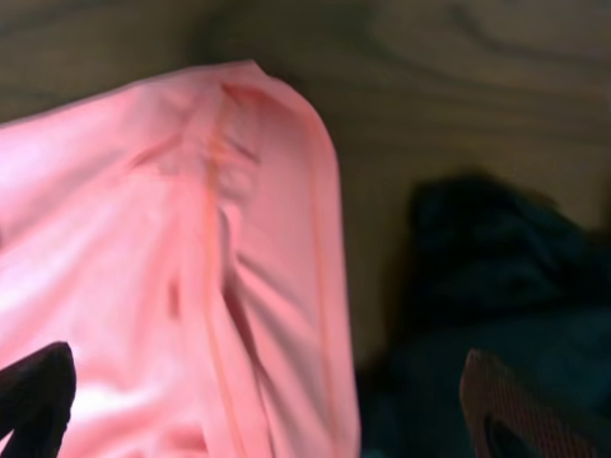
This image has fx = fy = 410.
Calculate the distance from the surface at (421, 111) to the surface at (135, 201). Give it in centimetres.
approx 18.3 centimetres

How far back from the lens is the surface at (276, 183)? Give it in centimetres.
Estimated at 24.2 centimetres.

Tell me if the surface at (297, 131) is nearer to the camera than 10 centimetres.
no

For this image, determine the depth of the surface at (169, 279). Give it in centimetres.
The camera is 22.6 centimetres from the surface at (169, 279).

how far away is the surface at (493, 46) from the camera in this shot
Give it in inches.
That's 11.1 inches.

